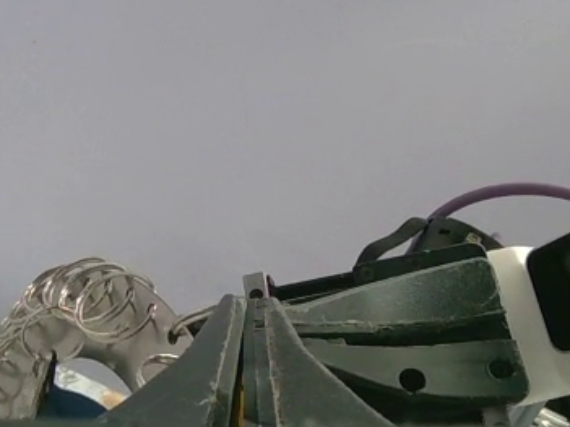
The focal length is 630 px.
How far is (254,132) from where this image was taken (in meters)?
0.791

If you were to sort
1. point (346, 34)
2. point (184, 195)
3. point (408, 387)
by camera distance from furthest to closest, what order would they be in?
point (184, 195)
point (346, 34)
point (408, 387)

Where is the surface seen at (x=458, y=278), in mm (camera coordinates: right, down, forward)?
(61, 23, 225)

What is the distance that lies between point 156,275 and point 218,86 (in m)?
0.264

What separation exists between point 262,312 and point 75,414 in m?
0.636

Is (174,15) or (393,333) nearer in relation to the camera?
(393,333)

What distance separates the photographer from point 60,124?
0.808 meters

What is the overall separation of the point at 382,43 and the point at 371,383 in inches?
24.36

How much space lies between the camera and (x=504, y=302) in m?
0.238

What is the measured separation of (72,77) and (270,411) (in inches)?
30.89

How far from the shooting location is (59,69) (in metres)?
0.792

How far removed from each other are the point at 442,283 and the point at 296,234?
1.954 feet

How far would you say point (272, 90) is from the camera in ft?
2.549

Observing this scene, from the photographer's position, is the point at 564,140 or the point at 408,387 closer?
the point at 408,387

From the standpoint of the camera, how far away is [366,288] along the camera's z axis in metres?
0.214

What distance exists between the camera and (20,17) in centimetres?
78.0

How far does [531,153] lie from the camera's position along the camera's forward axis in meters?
0.771

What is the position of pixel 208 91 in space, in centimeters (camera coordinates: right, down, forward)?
(-9.5, -15.0, 78.4)

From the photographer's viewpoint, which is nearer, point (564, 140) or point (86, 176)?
point (564, 140)

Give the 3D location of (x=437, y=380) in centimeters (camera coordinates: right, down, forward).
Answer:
(4.9, 5.4, 20.4)

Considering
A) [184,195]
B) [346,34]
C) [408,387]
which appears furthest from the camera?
[184,195]

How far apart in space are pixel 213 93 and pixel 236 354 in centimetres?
70.1

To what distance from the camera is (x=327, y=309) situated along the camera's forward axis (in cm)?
20.3
